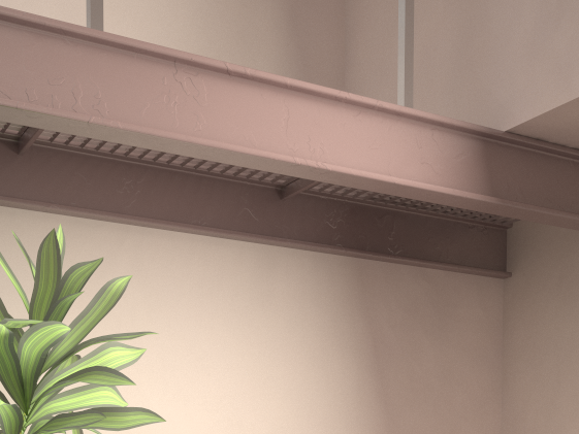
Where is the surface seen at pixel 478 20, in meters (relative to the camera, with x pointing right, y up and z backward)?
(0.55, 0.54, -3.10)

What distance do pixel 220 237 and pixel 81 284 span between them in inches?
43.6

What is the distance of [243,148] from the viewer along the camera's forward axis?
2.44 metres

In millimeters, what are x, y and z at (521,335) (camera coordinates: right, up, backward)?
(888, -433, -3636)

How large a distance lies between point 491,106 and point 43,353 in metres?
1.55

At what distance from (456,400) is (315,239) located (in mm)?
827

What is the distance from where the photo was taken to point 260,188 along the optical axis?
3.30 meters

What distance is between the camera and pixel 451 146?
2823 millimetres

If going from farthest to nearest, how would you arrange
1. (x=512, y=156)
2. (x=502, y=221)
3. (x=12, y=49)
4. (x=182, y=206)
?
(x=502, y=221) > (x=182, y=206) > (x=512, y=156) > (x=12, y=49)

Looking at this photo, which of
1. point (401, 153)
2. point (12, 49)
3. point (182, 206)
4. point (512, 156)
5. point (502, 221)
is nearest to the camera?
point (12, 49)

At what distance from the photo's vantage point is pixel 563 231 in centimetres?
356

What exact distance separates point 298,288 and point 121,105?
1.15m

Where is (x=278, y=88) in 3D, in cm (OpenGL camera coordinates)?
(-3, 30, -257)

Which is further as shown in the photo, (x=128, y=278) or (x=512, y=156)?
(x=512, y=156)

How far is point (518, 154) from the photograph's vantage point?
295 centimetres

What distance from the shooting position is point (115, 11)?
3.31 meters

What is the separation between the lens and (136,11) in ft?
11.0

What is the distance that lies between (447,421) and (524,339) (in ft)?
1.41

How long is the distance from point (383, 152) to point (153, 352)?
0.93 metres

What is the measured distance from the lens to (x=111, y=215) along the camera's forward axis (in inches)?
117

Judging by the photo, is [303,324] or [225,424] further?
[303,324]

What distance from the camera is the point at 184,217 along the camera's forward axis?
3.13 metres

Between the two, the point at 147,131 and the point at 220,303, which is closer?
the point at 147,131
